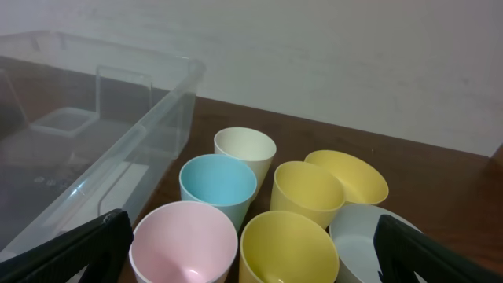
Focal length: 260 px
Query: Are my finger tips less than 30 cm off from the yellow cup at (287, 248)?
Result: Yes
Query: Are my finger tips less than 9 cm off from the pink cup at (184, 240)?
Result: No
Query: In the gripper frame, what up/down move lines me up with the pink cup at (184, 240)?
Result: 10.9 cm down
